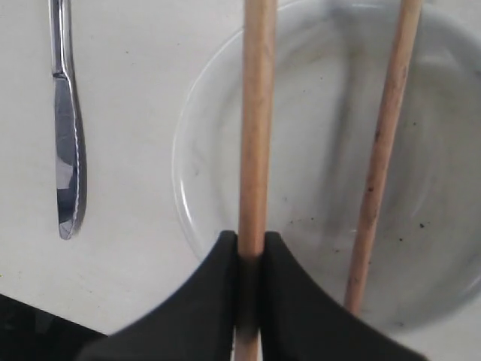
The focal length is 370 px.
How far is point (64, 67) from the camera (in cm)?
21.4
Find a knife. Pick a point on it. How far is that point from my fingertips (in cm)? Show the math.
Where the fingertips would meet: at (244, 269), depth ≈ 12.0 cm
Knife: at (66, 144), depth ≈ 22.2 cm
Forward = object depth - fingertip depth = 22.2 - 12.0 = 10.2 cm
Right of the fingertips ≈ -10.5 cm
Down from the fingertips ≈ -4.7 cm
Straight-line distance = √(forward² + right² + down²) = √(10.2² + (-10.5)² + (-4.7)²) = 15.4 cm
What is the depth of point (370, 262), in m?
0.179
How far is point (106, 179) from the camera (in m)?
0.224
